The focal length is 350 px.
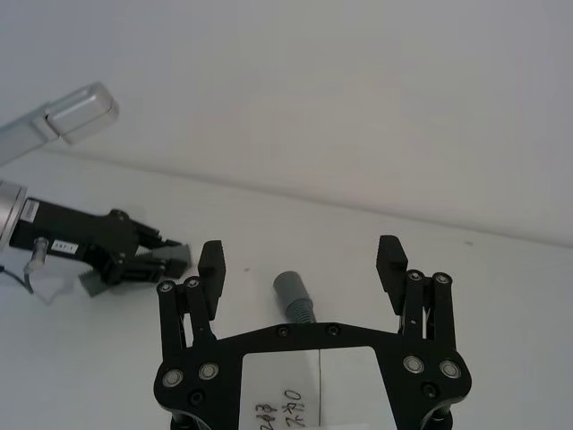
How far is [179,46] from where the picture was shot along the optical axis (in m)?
0.392

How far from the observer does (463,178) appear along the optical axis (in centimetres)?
41.5

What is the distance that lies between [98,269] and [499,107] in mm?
413

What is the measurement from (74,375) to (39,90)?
38.4 centimetres

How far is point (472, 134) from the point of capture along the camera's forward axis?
38.5cm

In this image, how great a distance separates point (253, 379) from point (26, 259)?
355 millimetres

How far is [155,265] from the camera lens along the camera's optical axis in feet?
1.014

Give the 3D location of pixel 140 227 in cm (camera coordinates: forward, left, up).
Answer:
(33.4, 14.1, -1.2)

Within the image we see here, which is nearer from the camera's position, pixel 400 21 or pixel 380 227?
pixel 400 21

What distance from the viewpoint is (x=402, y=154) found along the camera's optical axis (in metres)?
0.413

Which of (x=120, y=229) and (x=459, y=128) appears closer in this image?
(x=120, y=229)

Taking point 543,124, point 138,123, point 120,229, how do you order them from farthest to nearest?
point 138,123 > point 543,124 > point 120,229

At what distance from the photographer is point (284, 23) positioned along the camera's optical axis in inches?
14.07

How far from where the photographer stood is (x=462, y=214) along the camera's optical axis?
1.447 feet

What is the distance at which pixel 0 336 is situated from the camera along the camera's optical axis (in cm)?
28.2

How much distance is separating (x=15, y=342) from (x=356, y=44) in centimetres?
40.5

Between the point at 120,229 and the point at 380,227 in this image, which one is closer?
the point at 120,229

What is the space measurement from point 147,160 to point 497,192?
455mm

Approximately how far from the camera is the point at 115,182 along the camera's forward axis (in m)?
0.478

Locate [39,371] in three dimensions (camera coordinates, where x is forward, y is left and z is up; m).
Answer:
(0.260, 0.186, -0.117)

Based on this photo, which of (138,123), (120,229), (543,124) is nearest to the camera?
(120,229)

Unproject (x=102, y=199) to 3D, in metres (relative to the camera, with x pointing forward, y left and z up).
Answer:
(0.445, 0.236, 0.020)

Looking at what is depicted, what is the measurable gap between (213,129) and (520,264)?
395mm
